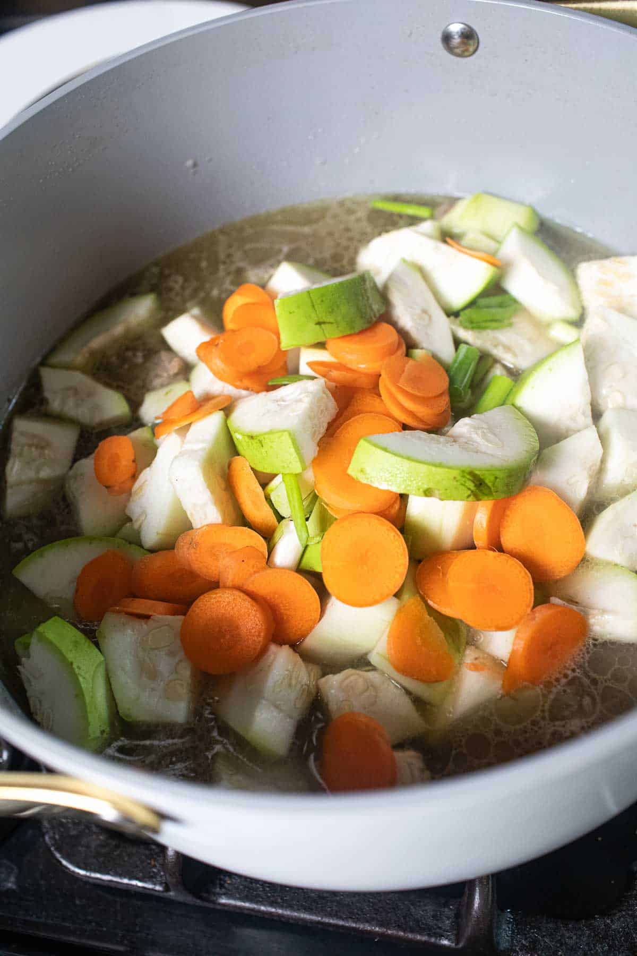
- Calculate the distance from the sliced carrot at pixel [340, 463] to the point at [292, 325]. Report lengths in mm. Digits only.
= 53
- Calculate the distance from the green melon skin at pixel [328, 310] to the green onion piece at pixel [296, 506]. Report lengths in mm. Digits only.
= 70
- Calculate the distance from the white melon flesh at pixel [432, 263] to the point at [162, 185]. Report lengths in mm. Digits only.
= 108
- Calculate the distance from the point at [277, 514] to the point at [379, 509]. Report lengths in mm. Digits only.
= 36
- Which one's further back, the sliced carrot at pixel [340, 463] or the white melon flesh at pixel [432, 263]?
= white melon flesh
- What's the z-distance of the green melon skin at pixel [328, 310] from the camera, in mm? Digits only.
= 358
